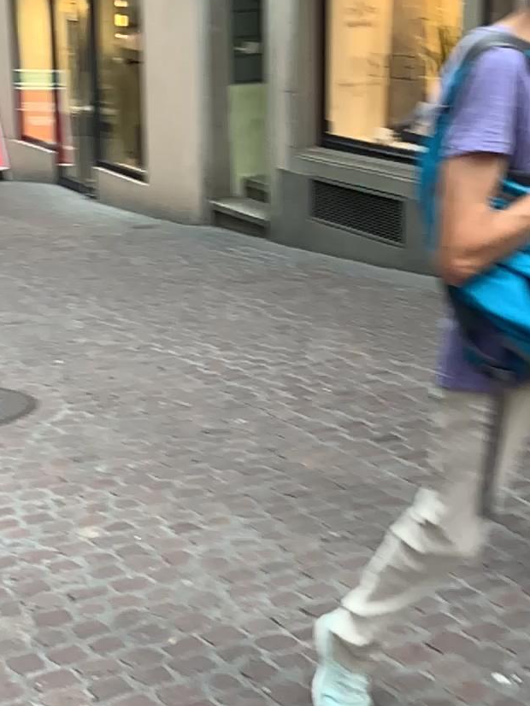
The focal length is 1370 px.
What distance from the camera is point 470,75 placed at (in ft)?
7.57

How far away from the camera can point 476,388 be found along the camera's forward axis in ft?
7.94

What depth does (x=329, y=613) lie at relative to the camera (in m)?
3.00

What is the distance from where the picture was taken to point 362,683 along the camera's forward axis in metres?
2.90

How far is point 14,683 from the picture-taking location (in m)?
3.04

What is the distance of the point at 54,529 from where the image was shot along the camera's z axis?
3.97 m

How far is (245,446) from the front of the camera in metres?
4.72

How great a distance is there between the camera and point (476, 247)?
2.30 meters

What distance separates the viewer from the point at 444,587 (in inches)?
138
